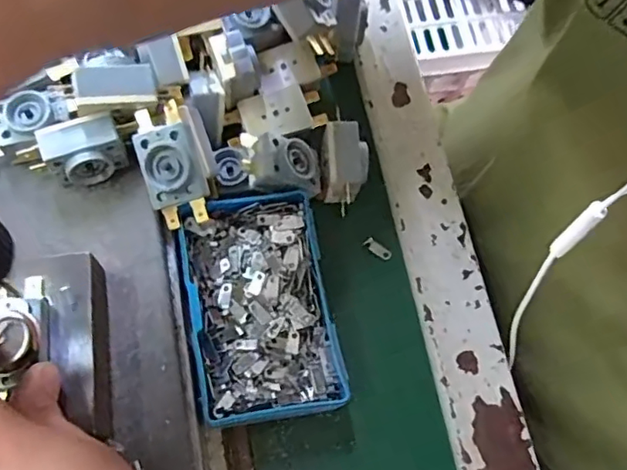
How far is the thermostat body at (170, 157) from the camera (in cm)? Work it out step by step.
Edges: (165, 103), (203, 222)
Real span ≈ 6.2 cm
Apparent span = sqrt((203 - 165)^2 + (222 - 103)^2) = 125 px
Focal length ≈ 560 px
Depth = focal length * real span / apparent span = 560 * 6.2 / 125 = 27.8 cm
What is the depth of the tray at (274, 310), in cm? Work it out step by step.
Edges: (243, 196), (278, 420)
Real span ≈ 11.8 cm
Apparent span = sqrt((278 - 243)^2 + (420 - 196)^2) = 227 px
Depth = focal length * real span / apparent span = 560 * 11.8 / 227 = 29.1 cm
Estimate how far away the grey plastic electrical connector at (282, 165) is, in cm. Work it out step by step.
Edges: (244, 164), (319, 164)
Real span ≈ 4.1 cm
Apparent span = 319 - 244 = 75 px
Depth = focal length * real span / apparent span = 560 * 4.1 / 75 = 30.6 cm
